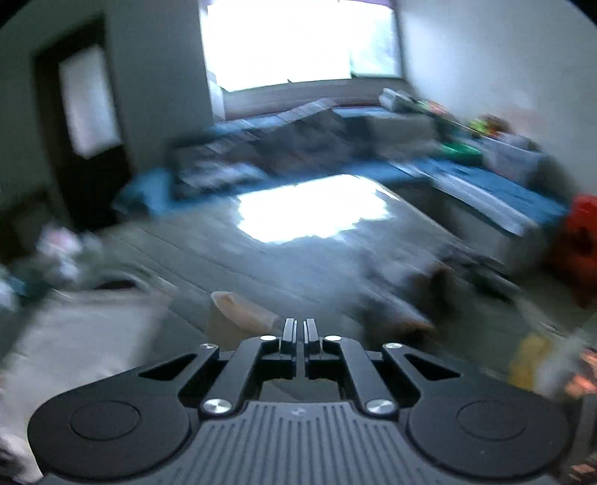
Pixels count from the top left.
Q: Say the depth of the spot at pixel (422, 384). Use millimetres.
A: It's about 63 mm away.
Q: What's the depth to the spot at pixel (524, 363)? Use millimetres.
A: Roughly 184 mm.
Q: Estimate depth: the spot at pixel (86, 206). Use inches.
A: Looks like 80.8 in.
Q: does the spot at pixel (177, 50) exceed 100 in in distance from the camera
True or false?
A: false
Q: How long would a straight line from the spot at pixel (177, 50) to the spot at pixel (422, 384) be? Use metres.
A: The distance is about 2.369 m.
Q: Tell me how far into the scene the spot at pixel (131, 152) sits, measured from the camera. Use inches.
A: About 72.5 in from the camera.
